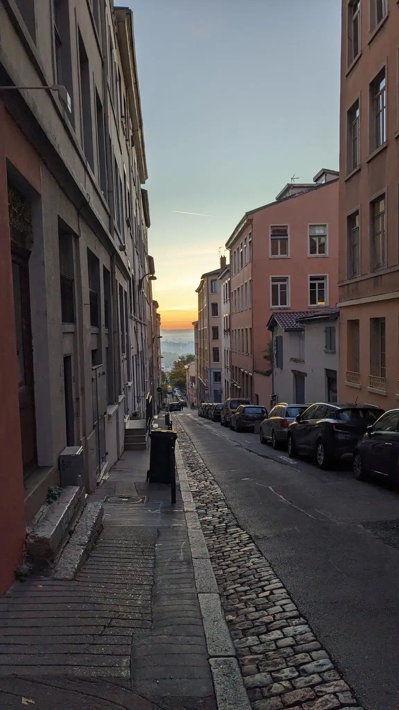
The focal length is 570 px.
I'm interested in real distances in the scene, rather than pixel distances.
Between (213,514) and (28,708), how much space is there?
6.27 metres

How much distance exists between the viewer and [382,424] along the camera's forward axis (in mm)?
11203

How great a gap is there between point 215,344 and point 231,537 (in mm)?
69197

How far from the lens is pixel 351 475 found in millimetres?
12883

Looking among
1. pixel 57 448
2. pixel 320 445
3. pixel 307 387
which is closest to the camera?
pixel 57 448

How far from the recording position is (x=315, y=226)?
1601 inches

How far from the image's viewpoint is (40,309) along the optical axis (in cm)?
666

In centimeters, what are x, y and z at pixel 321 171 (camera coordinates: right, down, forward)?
(901, -1358, 4241)

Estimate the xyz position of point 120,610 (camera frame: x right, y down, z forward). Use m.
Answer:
(-0.67, 2.15, 4.83)

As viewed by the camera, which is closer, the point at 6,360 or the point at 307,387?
the point at 6,360

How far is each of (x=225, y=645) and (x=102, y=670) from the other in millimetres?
1161

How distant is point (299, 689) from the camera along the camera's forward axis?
156 inches

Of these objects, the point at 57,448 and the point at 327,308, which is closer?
the point at 57,448

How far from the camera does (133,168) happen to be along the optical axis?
103 feet

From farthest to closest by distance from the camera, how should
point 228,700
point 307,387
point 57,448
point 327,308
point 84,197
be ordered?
point 327,308 > point 307,387 > point 84,197 > point 57,448 > point 228,700

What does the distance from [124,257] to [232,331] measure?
34.5 meters

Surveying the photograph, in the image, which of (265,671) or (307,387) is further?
(307,387)

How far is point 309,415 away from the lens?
50.9 ft

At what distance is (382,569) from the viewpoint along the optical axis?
6133mm

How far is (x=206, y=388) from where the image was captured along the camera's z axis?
7956 cm

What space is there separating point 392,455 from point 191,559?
5054 mm

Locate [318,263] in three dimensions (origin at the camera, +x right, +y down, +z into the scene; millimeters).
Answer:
(8431, -6506, 40750)

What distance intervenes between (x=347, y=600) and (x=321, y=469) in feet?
28.6
